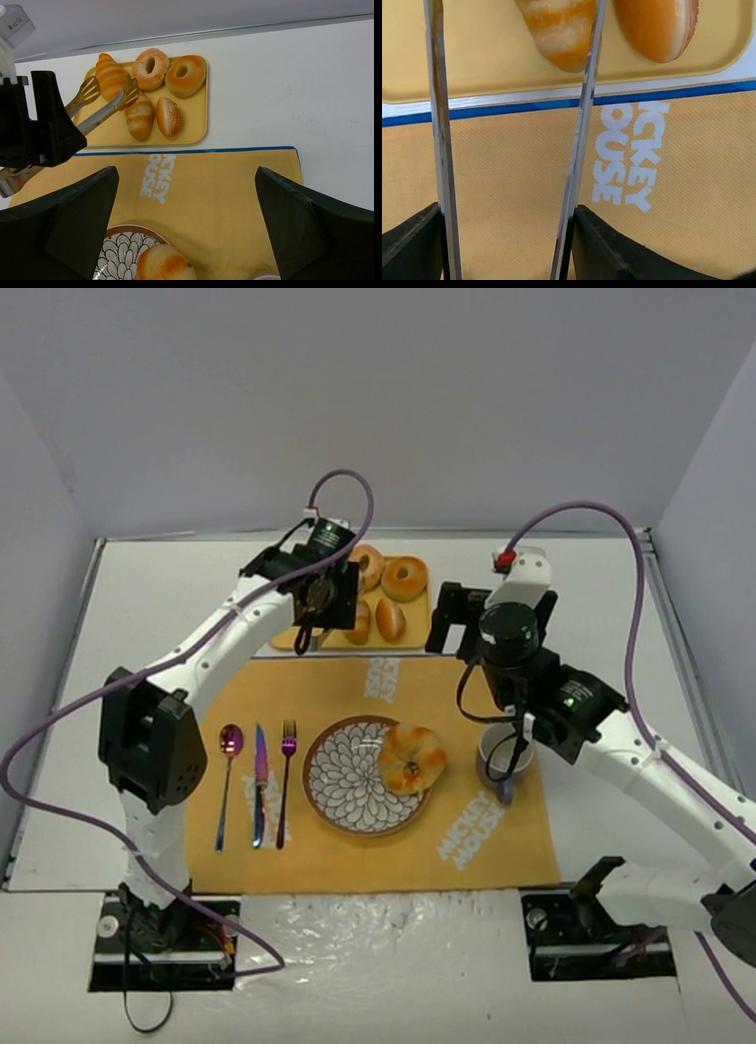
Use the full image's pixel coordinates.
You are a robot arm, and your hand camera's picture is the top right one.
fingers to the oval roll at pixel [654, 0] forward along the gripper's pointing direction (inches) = 5.6
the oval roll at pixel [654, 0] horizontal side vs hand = right
